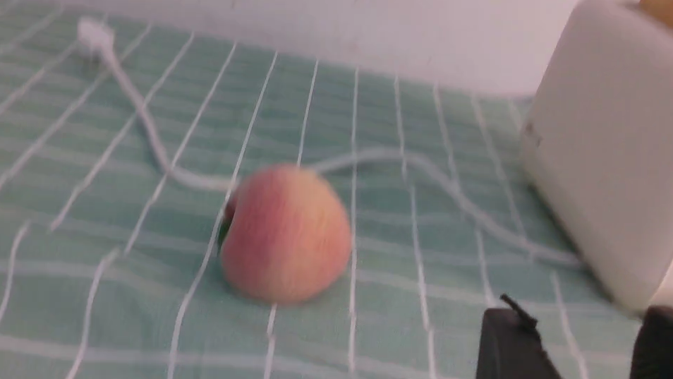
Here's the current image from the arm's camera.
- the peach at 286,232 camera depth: 341 millimeters.
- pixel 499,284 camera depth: 432 millimeters.
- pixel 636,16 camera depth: 456 millimeters.
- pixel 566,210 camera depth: 492 millimeters.
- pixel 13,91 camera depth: 503 millimeters.
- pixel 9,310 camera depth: 311 millimeters.
